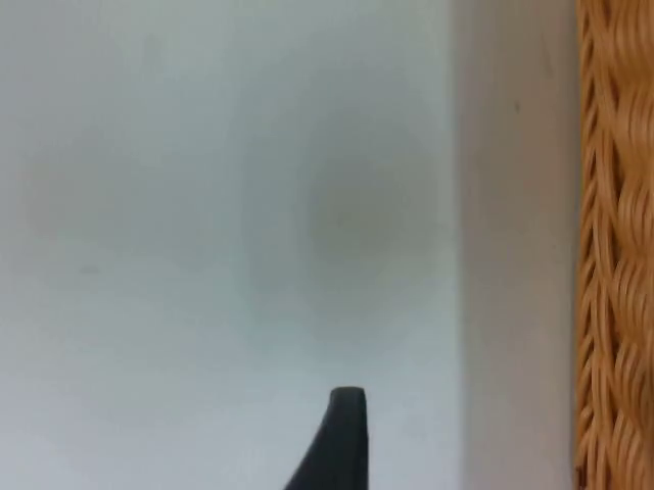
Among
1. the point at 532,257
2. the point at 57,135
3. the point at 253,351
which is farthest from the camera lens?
the point at 532,257

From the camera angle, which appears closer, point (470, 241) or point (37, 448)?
point (37, 448)

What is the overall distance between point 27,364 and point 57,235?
39mm

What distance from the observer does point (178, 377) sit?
0.196 metres

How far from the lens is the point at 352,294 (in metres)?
0.210

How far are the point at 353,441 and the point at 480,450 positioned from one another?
0.123 m

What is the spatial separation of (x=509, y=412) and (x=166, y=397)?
122 millimetres

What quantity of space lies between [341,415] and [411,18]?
0.455 feet

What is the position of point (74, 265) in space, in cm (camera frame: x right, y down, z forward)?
(-7.5, 0.3, 18.4)

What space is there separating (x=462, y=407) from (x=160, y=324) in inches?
4.31

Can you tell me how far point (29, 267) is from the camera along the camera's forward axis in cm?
18.1

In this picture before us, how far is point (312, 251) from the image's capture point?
20.5 cm

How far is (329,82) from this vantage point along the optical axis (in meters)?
0.203

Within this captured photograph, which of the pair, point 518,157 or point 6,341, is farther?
point 518,157

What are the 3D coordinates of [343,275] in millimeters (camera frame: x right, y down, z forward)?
(4, 6, 209)

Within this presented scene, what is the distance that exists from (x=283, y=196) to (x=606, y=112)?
0.344ft

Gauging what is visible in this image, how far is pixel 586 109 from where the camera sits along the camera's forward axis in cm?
21.4

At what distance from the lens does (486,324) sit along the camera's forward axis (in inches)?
8.90

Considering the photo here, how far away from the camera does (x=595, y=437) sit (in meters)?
0.215

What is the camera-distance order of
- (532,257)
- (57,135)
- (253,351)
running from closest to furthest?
(57,135), (253,351), (532,257)

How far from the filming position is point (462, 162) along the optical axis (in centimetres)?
21.9

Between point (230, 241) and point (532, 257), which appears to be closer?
point (230, 241)

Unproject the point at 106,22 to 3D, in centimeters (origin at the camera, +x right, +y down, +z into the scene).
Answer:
(-6.4, -6.7, 18.2)
